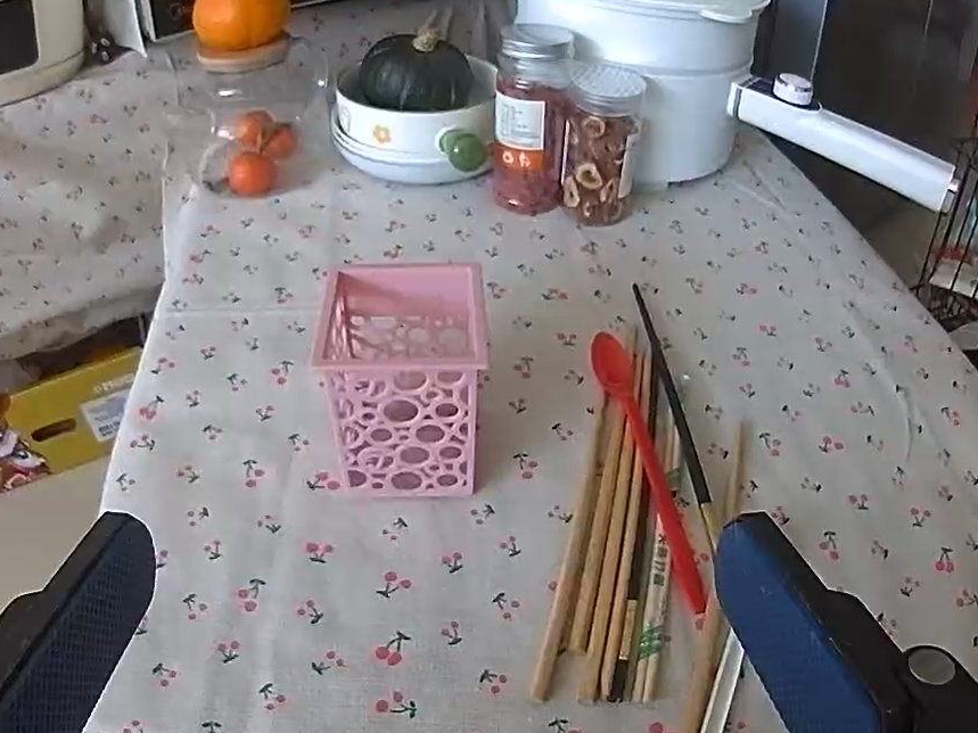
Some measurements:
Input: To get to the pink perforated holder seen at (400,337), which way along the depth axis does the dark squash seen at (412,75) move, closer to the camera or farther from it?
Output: Closer.
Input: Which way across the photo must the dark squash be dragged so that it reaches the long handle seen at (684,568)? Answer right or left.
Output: Right.
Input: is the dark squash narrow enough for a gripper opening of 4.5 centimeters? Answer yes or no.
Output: No.
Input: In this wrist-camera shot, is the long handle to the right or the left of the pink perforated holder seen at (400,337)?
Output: Right.
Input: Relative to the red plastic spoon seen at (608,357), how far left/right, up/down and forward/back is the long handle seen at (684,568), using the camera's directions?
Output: 1.7 centimeters right; 10.0 centimeters down; 10.6 centimeters back.
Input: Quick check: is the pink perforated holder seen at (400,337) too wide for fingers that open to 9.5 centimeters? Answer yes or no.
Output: No.
